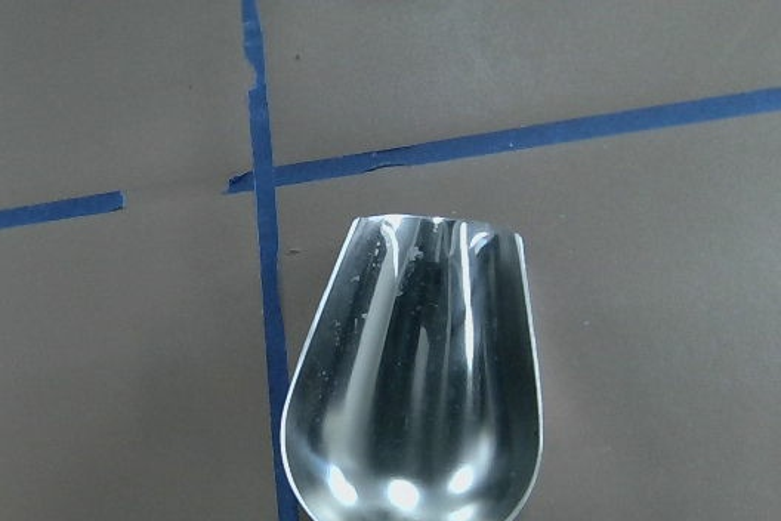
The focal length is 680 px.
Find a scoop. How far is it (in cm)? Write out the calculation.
Location: (411, 421)
Endpoints: (284, 462), (537, 462)
Size in pixels = 537 - 284 = 253 px
Real size ≈ 9.7 cm
Depth = focal length · real size / size in pixels = 680 · 9.7 / 253 = 26.1 cm
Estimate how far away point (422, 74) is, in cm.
31.7
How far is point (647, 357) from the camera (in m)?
0.287
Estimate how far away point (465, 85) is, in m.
0.312
